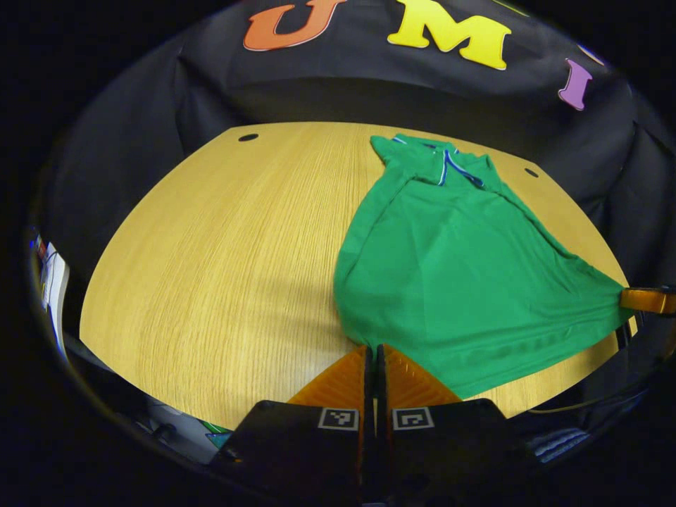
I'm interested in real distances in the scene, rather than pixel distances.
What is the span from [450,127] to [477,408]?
0.726 m

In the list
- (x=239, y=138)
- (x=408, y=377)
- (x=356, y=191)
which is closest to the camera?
(x=408, y=377)

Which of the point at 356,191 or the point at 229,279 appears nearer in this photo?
the point at 229,279

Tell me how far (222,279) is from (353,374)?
6.32 inches

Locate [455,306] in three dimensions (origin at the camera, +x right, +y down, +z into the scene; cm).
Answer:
(10.4, 5.5, 17.7)

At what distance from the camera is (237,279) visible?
20.1 cm

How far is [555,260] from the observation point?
0.206 m

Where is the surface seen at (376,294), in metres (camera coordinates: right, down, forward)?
(0.032, 0.040, 0.188)

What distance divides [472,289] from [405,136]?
1.474ft

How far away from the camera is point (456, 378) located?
0.134 m

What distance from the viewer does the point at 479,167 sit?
37.2 centimetres

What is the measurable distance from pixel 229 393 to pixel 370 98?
0.722m

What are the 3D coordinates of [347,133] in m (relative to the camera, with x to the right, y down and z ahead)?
(0.011, -0.337, 0.487)

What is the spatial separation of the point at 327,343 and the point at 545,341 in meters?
0.216

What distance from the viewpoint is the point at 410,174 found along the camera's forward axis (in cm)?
32.2

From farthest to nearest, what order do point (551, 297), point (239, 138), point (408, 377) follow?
point (239, 138), point (551, 297), point (408, 377)

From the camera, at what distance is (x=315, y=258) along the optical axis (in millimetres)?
221

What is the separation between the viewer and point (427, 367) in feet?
0.469

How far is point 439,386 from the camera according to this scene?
84mm

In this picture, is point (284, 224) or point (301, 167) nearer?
point (284, 224)

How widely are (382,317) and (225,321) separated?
0.136 metres

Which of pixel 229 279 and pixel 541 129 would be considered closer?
pixel 229 279

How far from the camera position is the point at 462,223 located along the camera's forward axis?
250mm
